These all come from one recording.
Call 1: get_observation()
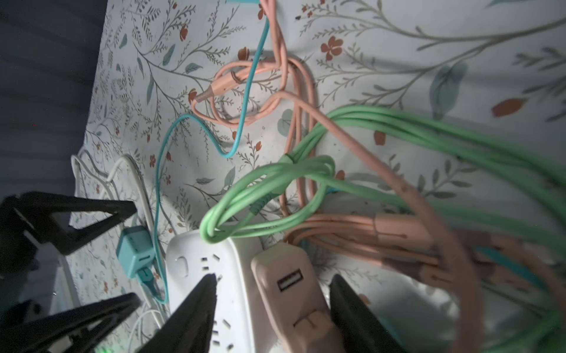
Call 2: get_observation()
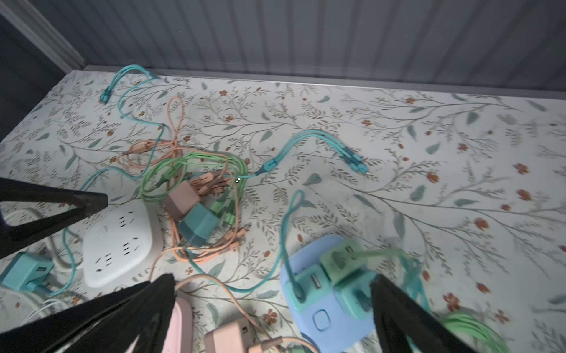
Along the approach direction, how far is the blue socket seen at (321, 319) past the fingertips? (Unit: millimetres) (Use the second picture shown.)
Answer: ~59mm
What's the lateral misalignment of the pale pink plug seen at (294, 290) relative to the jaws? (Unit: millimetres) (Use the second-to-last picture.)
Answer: Right 12mm
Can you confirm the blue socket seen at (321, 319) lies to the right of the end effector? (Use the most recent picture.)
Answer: Yes
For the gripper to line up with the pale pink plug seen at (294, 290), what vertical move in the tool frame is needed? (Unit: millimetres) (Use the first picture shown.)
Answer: Down 5mm
